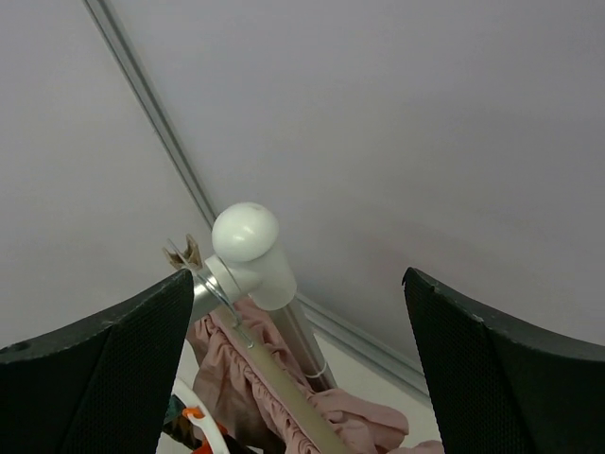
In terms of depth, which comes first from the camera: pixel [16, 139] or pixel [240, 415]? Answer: pixel [240, 415]
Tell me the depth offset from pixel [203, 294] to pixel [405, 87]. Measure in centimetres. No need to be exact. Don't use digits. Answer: sixteen centimetres
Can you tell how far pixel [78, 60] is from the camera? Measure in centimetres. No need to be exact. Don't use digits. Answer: fifty-six centimetres
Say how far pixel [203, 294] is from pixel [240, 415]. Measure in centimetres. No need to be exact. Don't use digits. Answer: twenty-three centimetres
